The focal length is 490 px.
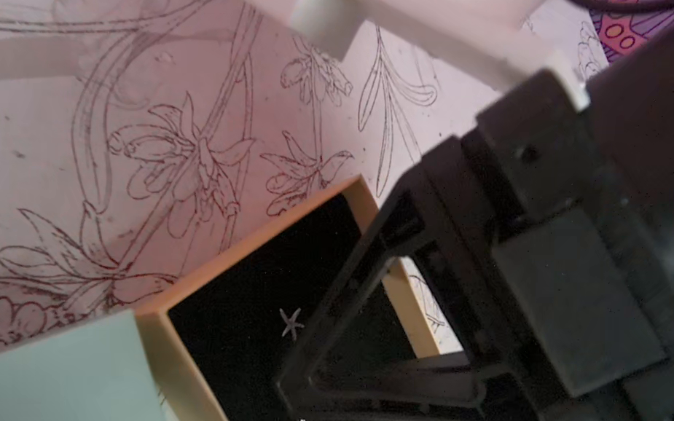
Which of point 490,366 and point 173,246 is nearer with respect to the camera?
point 490,366

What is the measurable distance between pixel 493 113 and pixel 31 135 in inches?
4.99

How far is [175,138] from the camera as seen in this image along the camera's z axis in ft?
0.559

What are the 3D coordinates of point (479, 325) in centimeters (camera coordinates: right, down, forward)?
(3.5, 2.7, 11.7)

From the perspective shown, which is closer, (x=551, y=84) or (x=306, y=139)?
(x=551, y=84)

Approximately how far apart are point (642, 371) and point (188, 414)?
4.61 inches

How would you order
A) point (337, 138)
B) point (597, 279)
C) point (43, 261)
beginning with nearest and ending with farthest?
point (597, 279), point (43, 261), point (337, 138)

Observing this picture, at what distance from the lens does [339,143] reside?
222mm

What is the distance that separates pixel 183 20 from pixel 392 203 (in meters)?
0.112

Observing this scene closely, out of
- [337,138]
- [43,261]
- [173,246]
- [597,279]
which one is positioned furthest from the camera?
[337,138]

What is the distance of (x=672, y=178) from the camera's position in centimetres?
9.3

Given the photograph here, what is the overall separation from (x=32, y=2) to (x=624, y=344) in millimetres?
172

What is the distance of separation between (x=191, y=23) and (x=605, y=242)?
6.26 inches

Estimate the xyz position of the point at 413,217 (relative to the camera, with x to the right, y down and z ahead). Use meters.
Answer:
(0.018, 0.002, 0.120)

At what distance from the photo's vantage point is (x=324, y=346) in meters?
0.139

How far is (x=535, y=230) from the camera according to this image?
3.09 inches

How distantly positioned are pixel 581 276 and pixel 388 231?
52 mm

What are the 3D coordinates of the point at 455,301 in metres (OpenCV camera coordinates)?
(0.029, 0.022, 0.119)

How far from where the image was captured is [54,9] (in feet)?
0.508

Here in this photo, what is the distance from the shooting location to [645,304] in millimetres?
75

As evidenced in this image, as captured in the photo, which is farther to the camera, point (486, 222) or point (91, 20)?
point (91, 20)

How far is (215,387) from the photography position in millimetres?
138

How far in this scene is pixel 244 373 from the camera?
14.6 centimetres
